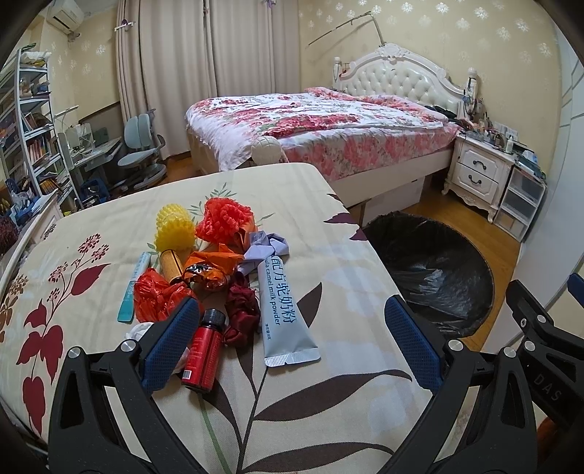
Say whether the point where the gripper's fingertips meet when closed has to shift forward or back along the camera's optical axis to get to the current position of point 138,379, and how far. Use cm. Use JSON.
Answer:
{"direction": "back", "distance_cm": 8.1}

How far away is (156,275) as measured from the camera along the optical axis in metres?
0.179

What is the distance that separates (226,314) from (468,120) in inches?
85.05

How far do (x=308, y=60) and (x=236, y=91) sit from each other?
1258 millimetres

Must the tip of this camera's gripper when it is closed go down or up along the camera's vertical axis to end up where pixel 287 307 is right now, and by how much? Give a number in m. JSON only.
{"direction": "down", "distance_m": 0.023}

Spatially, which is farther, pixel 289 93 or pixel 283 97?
pixel 289 93

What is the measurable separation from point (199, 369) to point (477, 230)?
1.796 meters

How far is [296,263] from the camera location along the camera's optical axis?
243mm

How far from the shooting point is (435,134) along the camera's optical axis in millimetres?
1136

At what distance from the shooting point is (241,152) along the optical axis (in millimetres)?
675

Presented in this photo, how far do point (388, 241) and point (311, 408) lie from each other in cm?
37.5

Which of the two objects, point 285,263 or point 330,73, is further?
point 330,73

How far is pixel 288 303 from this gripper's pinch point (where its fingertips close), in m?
0.049

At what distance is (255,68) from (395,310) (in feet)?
10.765

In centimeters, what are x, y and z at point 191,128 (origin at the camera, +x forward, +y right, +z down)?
(140.7, -74.4, -78.6)

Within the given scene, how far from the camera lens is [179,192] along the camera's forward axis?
39.1 centimetres

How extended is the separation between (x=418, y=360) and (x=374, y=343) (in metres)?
0.107

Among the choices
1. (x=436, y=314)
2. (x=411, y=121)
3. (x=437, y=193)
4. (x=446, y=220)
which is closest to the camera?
(x=436, y=314)

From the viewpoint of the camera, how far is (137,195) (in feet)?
1.326

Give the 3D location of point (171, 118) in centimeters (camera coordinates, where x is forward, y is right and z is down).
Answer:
(222.2, -149.9, -144.7)

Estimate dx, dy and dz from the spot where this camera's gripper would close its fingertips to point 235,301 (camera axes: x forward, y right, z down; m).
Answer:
(0.047, -0.047, 0.020)

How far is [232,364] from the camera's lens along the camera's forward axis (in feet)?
0.508

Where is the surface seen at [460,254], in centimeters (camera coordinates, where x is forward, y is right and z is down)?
(35.9, 33.5, 3.7)

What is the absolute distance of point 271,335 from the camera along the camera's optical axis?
0.530ft

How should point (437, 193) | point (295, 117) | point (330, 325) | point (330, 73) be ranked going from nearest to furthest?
point (330, 325), point (295, 117), point (437, 193), point (330, 73)

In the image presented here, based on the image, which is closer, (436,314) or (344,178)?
(436,314)

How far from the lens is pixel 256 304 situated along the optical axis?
17.9 cm
